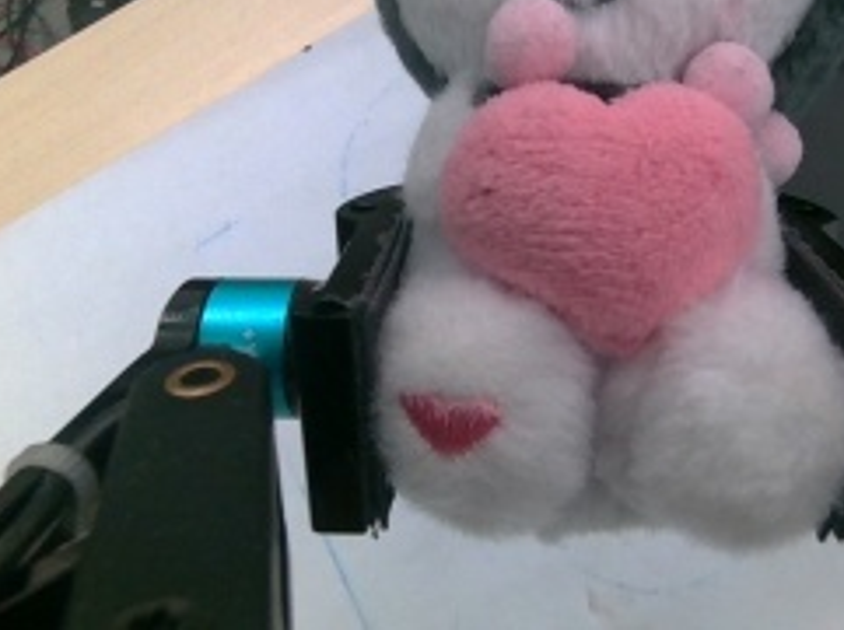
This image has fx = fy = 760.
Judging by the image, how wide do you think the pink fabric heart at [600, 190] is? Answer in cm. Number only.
2.3
